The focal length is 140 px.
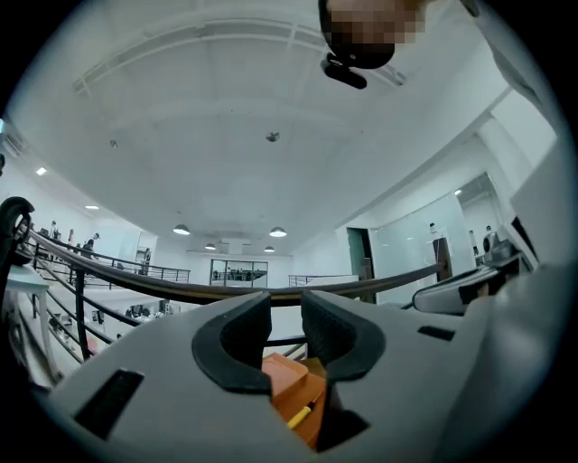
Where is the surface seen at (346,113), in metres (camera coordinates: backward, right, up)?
(-1.705, 0.930, 1.883)

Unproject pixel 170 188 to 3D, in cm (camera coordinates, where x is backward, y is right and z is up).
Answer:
(-282.5, -312.4, 108.2)

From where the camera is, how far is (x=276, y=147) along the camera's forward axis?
2387 millimetres

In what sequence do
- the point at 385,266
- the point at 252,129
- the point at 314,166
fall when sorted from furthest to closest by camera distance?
the point at 385,266 > the point at 314,166 > the point at 252,129

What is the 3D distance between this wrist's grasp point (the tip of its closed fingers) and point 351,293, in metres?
0.590

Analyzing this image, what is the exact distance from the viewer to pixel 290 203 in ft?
13.186

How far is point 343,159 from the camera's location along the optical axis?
103.22 inches

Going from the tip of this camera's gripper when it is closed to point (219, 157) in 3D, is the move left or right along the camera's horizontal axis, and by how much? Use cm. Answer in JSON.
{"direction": "left", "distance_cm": 144.2}

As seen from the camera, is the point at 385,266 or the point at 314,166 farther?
the point at 385,266

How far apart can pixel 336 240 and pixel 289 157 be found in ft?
7.750

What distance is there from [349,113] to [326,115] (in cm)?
37.6

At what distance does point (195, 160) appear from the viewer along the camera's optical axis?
235.4 cm

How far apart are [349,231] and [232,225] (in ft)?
13.039

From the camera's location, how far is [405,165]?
1.415 metres

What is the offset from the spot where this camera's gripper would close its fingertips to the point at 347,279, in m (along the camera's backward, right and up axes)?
(-1.881, 0.919, -0.748)

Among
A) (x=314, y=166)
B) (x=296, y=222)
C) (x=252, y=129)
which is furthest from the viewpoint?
(x=296, y=222)

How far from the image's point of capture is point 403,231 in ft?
9.955

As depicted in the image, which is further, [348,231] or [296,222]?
[296,222]

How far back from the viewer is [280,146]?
2.372 metres

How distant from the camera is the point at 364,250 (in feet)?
11.469

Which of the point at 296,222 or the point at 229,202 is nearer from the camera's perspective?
the point at 229,202

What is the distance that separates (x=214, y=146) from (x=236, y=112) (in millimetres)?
826

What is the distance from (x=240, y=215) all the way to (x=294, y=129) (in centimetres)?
315.5

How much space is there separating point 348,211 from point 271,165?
1915mm

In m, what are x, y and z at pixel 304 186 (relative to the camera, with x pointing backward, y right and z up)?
(-3.441, 0.415, 1.121)

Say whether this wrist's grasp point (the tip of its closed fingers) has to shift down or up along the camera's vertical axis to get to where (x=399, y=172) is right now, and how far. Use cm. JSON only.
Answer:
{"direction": "up", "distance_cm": 86.8}

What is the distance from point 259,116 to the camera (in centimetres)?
178.4
